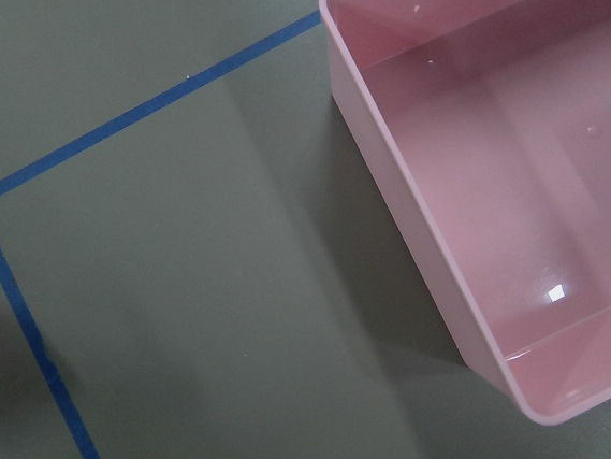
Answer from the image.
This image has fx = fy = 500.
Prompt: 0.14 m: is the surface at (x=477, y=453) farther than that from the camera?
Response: yes

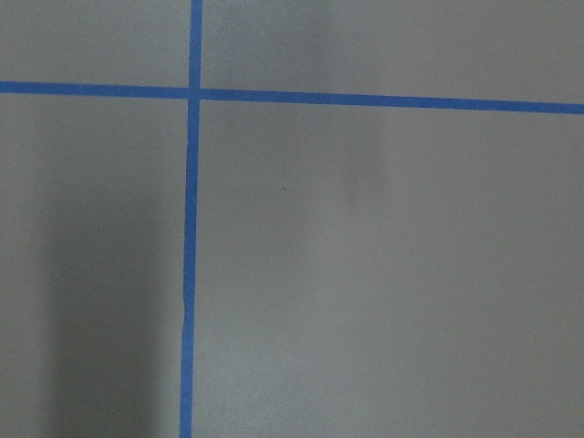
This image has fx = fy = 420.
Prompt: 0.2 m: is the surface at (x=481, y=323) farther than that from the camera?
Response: yes

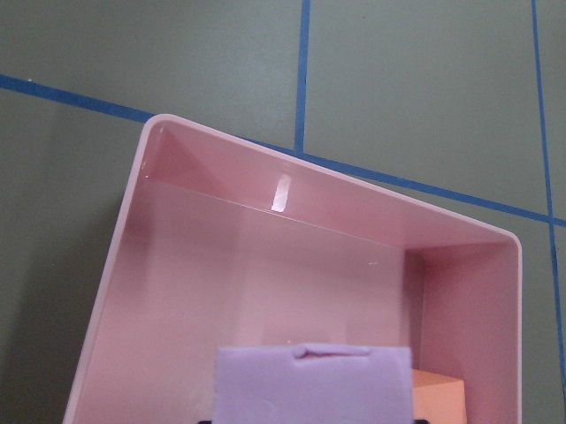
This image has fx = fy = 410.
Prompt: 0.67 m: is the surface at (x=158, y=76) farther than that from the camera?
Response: no

